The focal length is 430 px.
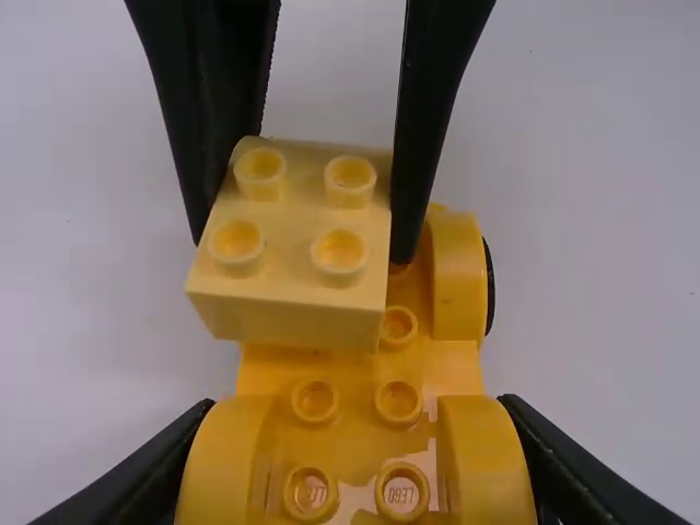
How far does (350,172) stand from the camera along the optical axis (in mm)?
80

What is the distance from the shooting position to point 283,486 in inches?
3.05

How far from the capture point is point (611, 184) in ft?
0.485

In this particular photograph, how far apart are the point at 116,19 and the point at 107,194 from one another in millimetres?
140

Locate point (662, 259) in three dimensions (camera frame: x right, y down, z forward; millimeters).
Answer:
(92, -2, 129)

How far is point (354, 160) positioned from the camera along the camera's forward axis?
0.079 m

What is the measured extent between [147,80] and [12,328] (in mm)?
126

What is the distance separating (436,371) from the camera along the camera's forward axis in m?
0.091

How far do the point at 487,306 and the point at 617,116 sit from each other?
0.416 ft

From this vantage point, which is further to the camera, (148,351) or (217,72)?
(148,351)

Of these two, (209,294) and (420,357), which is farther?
(420,357)

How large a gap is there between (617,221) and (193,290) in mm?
132

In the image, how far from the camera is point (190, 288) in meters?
0.069

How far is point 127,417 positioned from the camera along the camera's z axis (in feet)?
0.347

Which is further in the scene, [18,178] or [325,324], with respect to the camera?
[18,178]

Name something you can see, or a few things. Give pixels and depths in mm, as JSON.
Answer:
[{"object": "pale yellow four-stud block", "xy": [300, 235], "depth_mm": 75}, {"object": "black wheel", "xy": [490, 287], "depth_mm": 96}]

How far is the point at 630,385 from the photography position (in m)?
0.107

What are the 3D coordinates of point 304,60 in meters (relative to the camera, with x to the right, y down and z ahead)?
(-0.026, -0.097, 0.199)
